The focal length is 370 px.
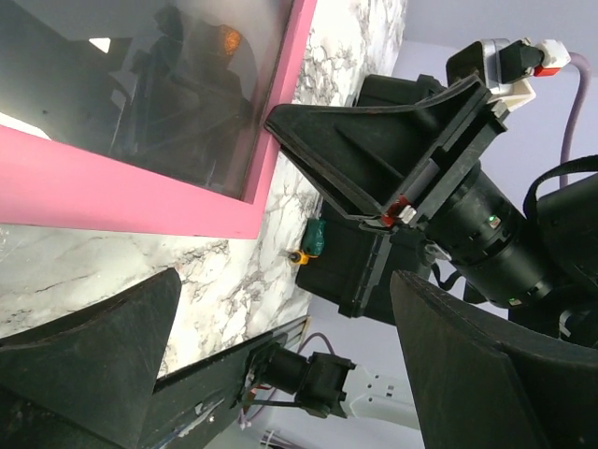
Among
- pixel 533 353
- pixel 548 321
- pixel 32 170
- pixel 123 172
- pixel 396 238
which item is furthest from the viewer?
pixel 396 238

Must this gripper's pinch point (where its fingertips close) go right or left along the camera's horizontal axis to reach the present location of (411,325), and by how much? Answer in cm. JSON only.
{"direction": "right", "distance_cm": 4.2}

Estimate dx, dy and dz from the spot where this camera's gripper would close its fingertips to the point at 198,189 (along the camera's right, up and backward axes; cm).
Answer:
(-3.7, 3.5, -0.5)

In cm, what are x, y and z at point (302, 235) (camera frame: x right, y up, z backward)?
(0.1, -1.0, -57.4)

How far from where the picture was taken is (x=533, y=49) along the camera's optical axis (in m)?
0.23

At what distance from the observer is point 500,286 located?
0.24m

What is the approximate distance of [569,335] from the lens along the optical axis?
0.23 meters

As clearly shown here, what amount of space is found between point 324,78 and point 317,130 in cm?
25.3

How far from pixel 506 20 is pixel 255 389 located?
2.928 feet

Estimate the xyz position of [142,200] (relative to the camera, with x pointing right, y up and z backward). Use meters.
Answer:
(-0.055, 0.010, -0.126)

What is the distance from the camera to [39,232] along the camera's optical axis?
0.15 metres

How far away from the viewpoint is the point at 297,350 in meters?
0.90

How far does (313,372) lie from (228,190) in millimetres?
434

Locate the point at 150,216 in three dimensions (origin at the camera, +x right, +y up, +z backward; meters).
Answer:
(-0.054, 0.005, -0.132)

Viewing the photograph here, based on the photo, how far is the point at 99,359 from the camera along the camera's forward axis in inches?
3.49

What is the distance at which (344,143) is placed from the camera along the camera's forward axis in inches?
8.08

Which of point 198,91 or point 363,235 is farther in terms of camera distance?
point 363,235

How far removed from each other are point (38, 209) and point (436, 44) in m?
1.02

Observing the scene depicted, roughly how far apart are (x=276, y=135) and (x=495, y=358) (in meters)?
0.16

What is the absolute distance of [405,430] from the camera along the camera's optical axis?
81.2cm

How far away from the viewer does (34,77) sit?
10.6cm

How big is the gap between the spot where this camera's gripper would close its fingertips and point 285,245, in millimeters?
357

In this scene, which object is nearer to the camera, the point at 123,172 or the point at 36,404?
the point at 36,404

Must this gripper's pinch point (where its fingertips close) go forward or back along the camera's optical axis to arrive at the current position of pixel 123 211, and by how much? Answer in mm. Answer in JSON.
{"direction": "back", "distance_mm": 29}

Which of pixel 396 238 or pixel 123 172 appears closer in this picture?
pixel 123 172

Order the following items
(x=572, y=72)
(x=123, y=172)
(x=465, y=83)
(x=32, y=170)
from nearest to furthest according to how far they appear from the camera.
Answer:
(x=32, y=170), (x=123, y=172), (x=465, y=83), (x=572, y=72)

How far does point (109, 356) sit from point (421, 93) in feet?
1.98
